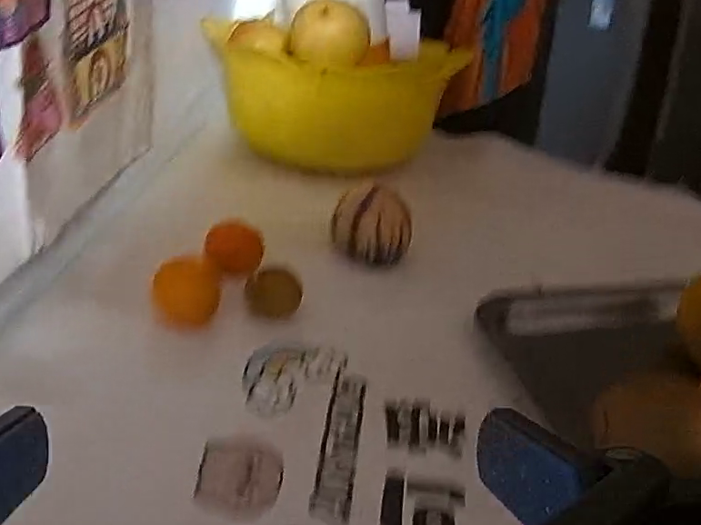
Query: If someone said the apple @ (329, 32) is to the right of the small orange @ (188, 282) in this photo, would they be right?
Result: Yes
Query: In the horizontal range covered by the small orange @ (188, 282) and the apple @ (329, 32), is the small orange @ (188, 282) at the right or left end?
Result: Left
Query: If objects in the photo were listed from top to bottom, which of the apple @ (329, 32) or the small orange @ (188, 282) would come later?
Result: The small orange
